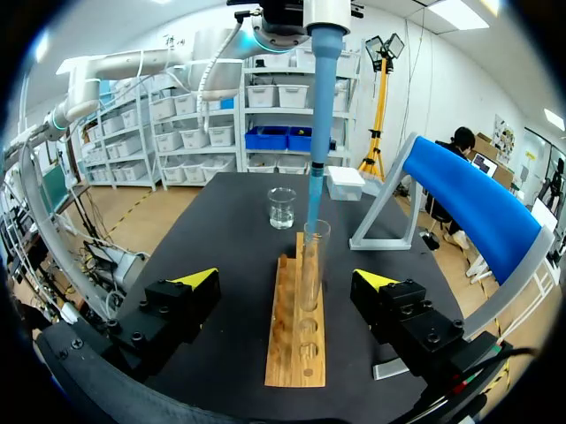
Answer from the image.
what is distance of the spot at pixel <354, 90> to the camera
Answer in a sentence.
The spot at pixel <354, 90> sits 5.5 ft from the camera.

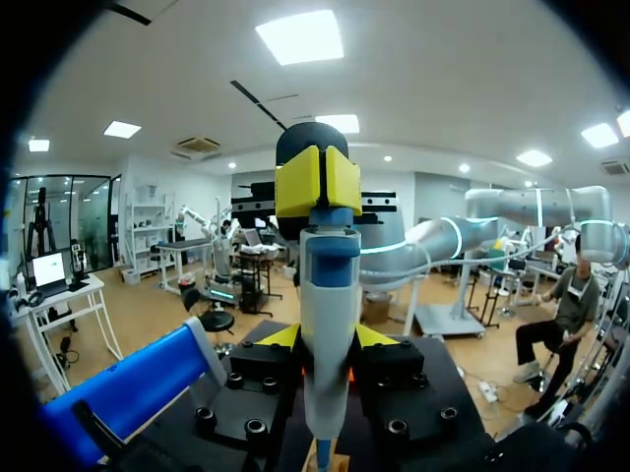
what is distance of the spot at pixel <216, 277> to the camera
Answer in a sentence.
The spot at pixel <216, 277> sits 8.4 ft from the camera.

